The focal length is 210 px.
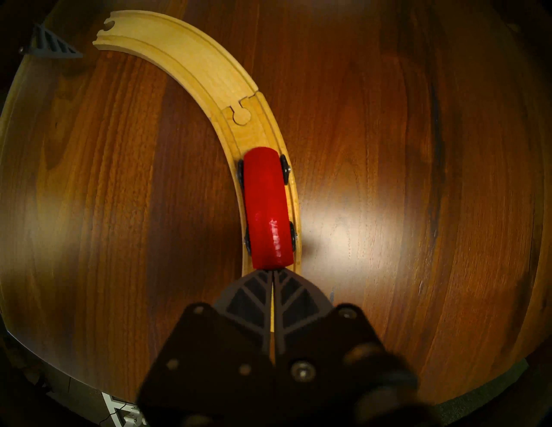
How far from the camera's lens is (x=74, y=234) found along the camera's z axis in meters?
0.148

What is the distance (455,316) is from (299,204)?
6.95 inches

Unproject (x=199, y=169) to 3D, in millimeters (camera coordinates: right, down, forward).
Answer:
(-53, -31, 149)

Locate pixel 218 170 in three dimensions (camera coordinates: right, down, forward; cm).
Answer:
(-3.9, -3.0, 15.0)

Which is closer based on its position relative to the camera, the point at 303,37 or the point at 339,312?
the point at 339,312

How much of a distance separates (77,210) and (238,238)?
136mm

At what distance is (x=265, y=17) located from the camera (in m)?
0.147

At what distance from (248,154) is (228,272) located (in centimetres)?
8.5

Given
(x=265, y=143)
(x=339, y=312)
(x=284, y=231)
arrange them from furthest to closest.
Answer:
(x=265, y=143), (x=284, y=231), (x=339, y=312)

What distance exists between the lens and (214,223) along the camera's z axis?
0.150 meters

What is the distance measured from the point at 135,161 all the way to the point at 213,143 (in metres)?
0.061

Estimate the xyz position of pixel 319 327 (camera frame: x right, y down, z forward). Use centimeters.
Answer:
(1.6, 3.8, 6.7)

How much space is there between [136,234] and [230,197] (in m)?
0.076

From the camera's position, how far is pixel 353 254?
0.153 meters

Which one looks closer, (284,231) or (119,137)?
(284,231)

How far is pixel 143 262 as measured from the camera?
0.492ft

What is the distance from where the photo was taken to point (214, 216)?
0.150 metres

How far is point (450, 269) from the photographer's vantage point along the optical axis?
6.11 inches

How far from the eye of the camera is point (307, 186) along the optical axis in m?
0.151

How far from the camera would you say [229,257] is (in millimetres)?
151

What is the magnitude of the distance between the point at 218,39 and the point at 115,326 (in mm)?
247

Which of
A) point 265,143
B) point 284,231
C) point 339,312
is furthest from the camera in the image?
point 265,143
